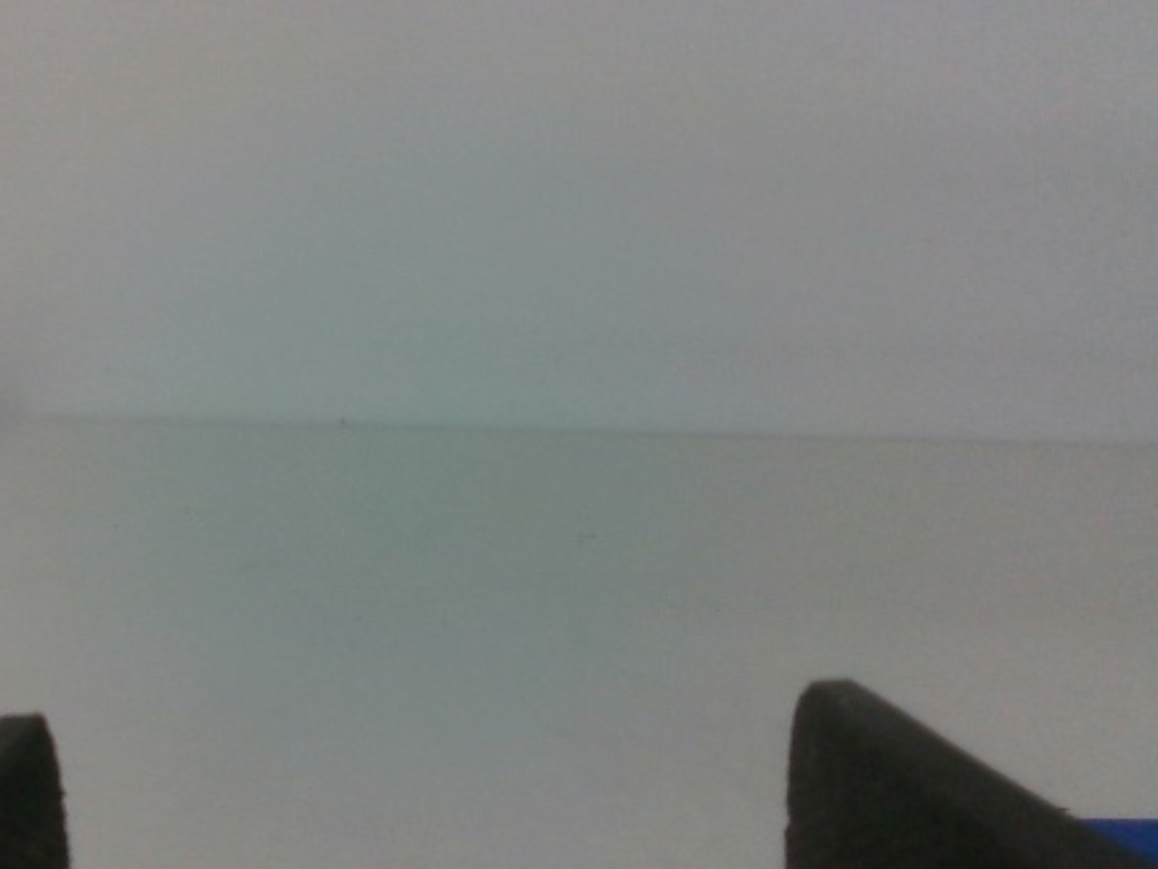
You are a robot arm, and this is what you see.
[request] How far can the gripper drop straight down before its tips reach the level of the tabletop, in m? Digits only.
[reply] 0.181
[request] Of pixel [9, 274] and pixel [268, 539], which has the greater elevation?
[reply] pixel [9, 274]
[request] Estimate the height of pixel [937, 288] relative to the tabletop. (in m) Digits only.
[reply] 0.085
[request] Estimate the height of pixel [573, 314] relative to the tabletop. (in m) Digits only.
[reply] 0.068
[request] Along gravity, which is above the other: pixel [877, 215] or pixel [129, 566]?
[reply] pixel [877, 215]
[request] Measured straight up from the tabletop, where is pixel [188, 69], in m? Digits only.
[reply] 0.187
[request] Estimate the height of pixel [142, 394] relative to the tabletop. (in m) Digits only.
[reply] 0.018
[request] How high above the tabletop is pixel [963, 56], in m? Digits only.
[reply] 0.196
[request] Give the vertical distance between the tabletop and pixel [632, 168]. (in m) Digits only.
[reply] 0.143
